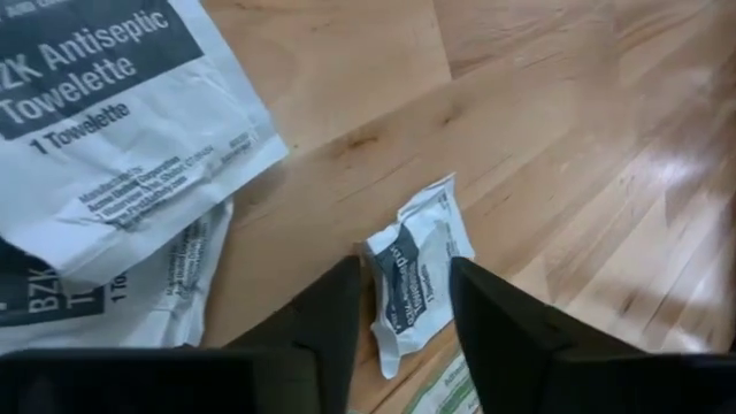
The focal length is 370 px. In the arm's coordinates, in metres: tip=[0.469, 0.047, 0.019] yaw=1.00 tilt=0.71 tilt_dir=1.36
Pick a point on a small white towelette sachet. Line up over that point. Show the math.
Small white towelette sachet: pixel (416, 267)
Going straight down, the gripper lands at: (391, 271)
Gap right in the image ≈ 0.011 m
Gap up in the image ≈ 0.000 m
Image right, in the arm's axes = (cos(yaw), sin(yaw)) = (cos(1.00), sin(1.00)) = (0.540, 0.841)
Image up, in the arm's axes = (-sin(yaw), cos(yaw)) = (-0.841, 0.540)
Move = gap right × image right + gap up × image up = 0.011 × (0.540, 0.841) + 0.000 × (-0.841, 0.540) = (0.006, 0.009) m
Goal = tip + move = (0.469, 0.047) + (0.006, 0.009) = (0.475, 0.056) m
Distance to move = √(0.006² + 0.009²) = 0.011 m
Lined up already (within 0.02 m)? 0.011 < 0.02, so yes
